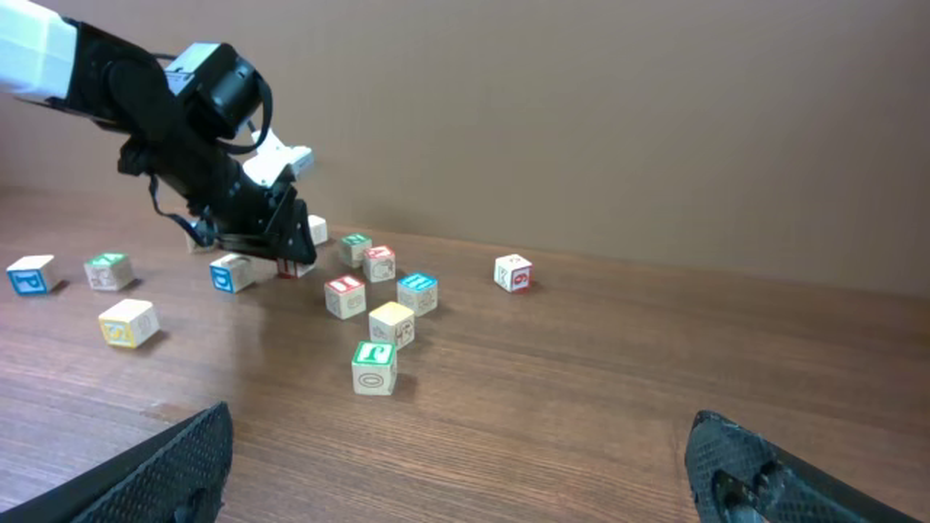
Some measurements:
For someone opposite the camera, to bring the small wooden cube at (127, 320) closer to the yellow-faced cube at (393, 317), should I say move it to your right or left? left
If this photo were mirrored by mistake, on which side of the yellow-faced cube at (393, 317) would the small wooden cube at (127, 320) appear, left or right? right
